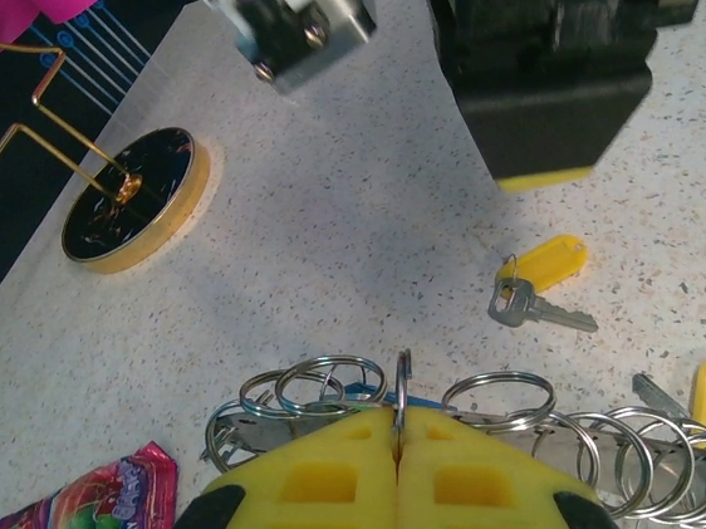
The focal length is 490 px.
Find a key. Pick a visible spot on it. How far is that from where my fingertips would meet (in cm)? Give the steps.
Where the fingertips would meet: pixel (398, 437), depth ≈ 9.3 cm
Key: pixel (524, 308), depth ≈ 24.4 cm
Forward = object depth − fingertip depth = 24.4 − 9.3 = 15.1 cm
Right of the fingertips ≈ 6.5 cm
Down from the fingertips ≈ -0.9 cm
Total distance = √(forward² + right² + down²) = √(15.1² + 6.5² + (-0.9)²) = 16.5 cm
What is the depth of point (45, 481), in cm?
32.3
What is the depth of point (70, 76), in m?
0.572
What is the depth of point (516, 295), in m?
0.248
